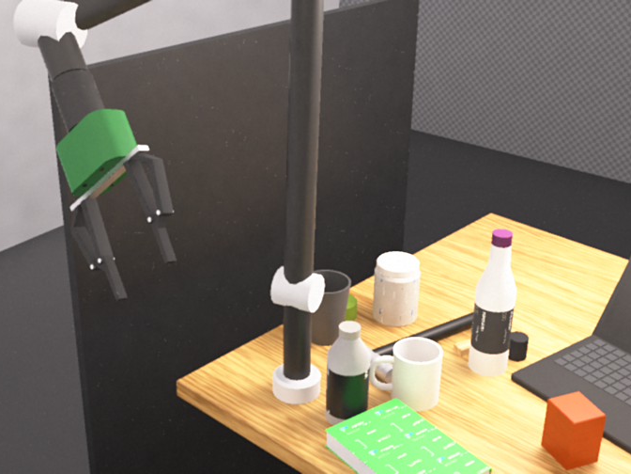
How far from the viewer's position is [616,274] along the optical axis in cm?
178.5

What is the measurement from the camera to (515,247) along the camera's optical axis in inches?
73.94

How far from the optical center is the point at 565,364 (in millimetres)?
1483

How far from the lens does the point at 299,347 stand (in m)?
1.365

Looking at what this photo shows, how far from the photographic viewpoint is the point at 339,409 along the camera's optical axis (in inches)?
52.52

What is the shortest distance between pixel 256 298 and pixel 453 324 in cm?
48.1

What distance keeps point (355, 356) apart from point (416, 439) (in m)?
0.138

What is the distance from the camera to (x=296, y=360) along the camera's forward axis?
4.508 ft

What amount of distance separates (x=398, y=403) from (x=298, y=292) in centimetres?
21.8

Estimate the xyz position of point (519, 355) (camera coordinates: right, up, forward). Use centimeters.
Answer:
(32.3, -18.8, 150.3)

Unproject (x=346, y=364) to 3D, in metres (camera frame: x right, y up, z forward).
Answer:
(0.043, -0.174, 1.301)

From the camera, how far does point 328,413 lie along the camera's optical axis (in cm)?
135.4

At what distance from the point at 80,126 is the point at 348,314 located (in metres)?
0.722

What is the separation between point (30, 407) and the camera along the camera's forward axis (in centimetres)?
276.2

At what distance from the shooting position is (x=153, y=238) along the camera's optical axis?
1.638 m

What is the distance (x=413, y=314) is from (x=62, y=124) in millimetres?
643

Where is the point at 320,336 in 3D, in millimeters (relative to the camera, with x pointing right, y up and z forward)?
(8, -159, 1530)

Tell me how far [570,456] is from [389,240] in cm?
98.7
